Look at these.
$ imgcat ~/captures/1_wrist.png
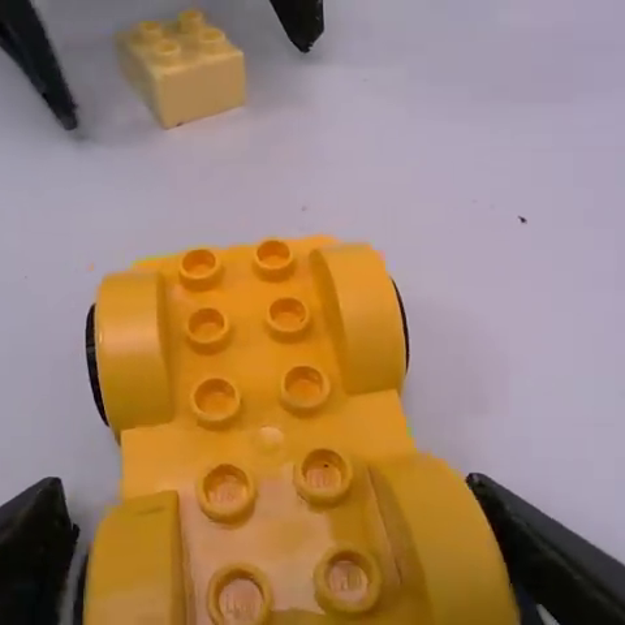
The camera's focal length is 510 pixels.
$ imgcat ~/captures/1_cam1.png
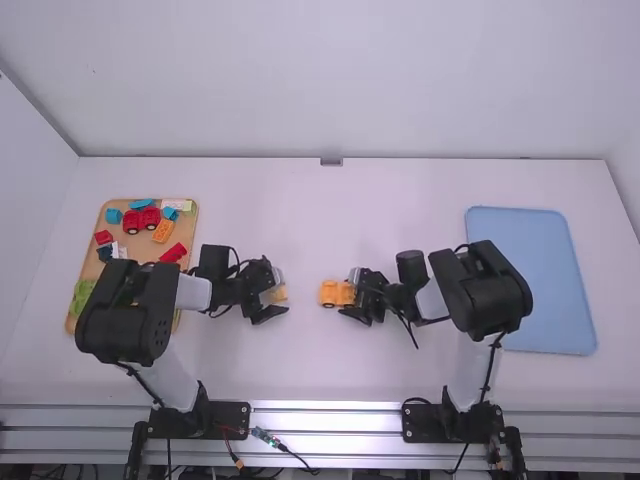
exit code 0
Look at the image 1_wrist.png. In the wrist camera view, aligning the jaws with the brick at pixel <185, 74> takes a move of 2.6 centimetres to the left and 7.2 centimetres up.
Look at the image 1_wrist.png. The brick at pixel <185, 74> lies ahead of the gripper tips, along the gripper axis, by 11.5 centimetres.
